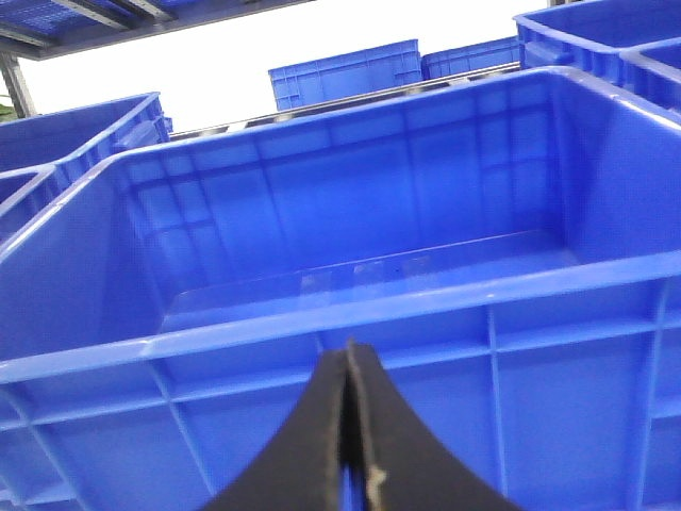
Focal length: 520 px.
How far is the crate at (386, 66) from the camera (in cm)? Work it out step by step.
Physical size ≈ 38.0 cm
Edge pixels: (274, 90), (419, 59)
Size in the image = √((419 − 274)² + (90 − 59)²) = 148 px
Depth = focal length × physical size ÷ size in the image = 520 × 38.0 ÷ 148 = 133.5 cm
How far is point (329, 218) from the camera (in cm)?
50.7
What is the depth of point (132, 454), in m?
0.240
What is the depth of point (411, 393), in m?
0.222
